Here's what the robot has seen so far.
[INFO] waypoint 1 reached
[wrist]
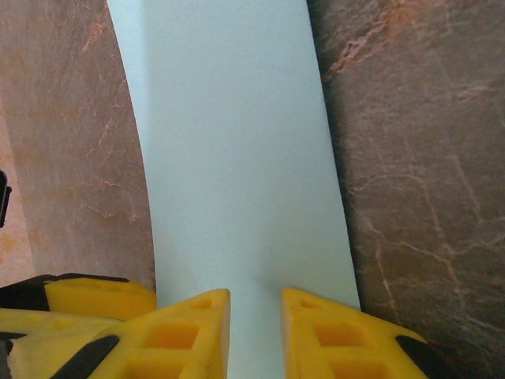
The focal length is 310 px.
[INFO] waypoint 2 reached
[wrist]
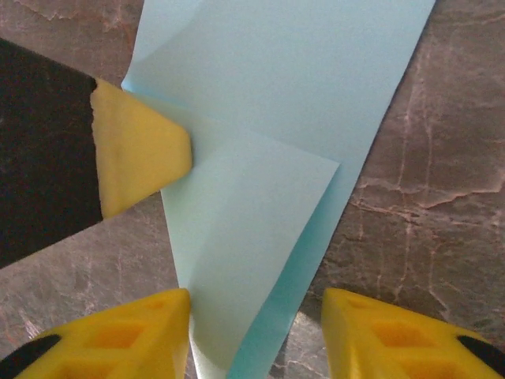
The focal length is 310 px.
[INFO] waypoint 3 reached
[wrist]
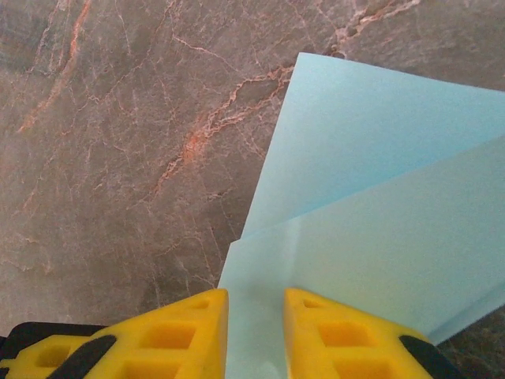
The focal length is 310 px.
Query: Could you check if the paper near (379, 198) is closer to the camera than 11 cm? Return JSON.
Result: {"value": true}
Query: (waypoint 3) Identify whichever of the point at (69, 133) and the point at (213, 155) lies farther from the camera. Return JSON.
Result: {"value": "point at (69, 133)"}
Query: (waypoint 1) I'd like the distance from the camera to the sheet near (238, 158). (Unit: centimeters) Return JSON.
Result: {"value_cm": 9.9}
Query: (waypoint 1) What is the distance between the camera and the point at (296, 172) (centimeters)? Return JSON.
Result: {"value_cm": 8.3}
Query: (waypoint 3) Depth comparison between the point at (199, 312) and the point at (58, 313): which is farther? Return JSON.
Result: {"value": "point at (58, 313)"}
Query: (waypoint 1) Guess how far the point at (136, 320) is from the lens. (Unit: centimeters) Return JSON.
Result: {"value_cm": 7.0}
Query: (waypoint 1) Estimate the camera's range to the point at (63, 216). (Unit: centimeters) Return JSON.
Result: {"value_cm": 28.3}
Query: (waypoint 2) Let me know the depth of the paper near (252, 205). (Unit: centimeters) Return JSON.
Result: {"value_cm": 10.2}
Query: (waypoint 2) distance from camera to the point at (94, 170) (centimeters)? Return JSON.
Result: {"value_cm": 7.5}
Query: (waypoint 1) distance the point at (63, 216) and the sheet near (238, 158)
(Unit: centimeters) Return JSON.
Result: {"value_cm": 25.5}
